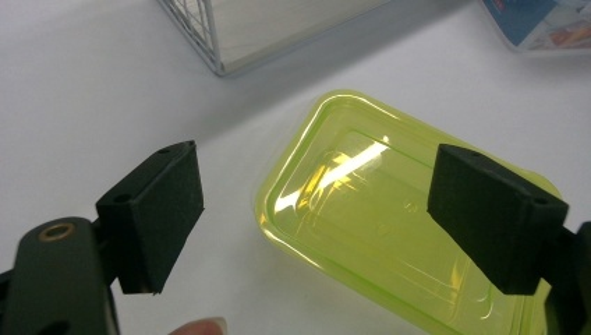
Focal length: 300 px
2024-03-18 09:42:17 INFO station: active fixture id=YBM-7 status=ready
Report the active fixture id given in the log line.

The active fixture id is YBM-7.

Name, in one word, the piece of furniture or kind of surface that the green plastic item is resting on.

Table

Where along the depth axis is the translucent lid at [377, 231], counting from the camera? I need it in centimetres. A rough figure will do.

21 centimeters

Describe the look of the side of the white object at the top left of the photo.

It has an open grid of thin bars, like a wire basket.

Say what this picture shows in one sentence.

A shiny, see-through yellow-green plastic lid or shallow tray lies on a white surface between two black gripper jaws, with a white basket and part of a blue and white package behind it.

